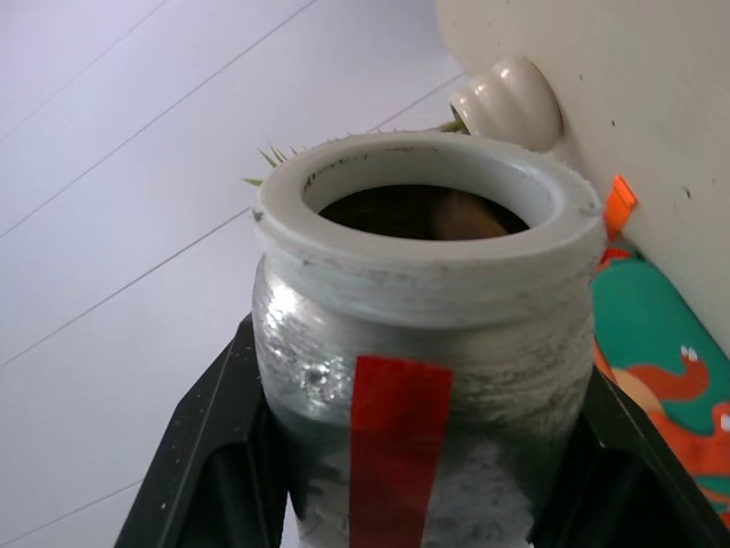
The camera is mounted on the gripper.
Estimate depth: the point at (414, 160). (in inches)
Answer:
2.7
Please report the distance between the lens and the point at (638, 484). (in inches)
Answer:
2.3
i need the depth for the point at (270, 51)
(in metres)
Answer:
0.754
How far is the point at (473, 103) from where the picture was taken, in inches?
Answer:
14.6
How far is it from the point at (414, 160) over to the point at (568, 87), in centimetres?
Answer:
30.2
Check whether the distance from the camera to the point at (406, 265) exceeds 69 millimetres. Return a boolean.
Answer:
False
